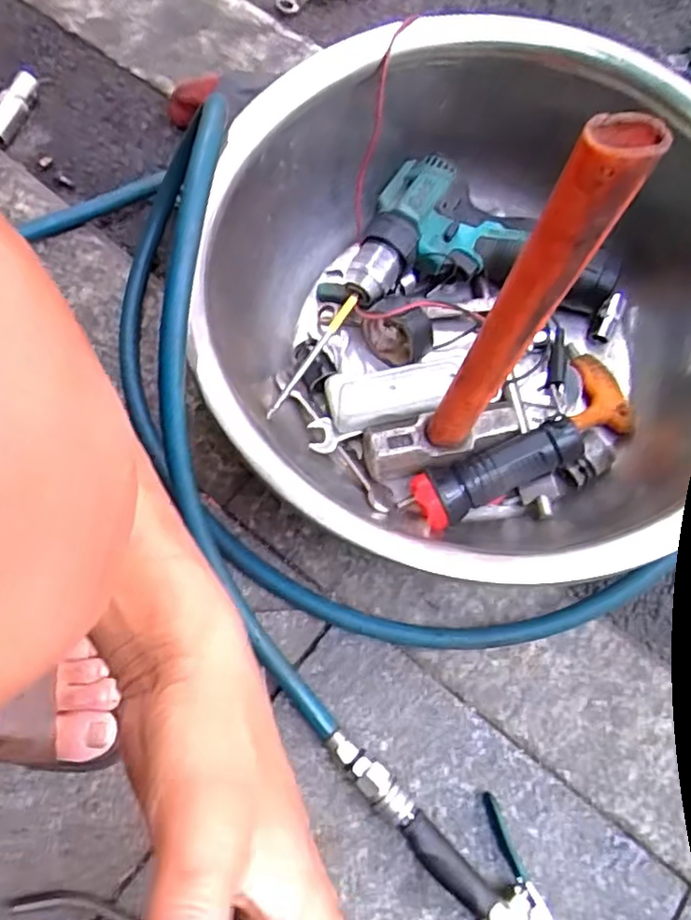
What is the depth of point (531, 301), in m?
0.369
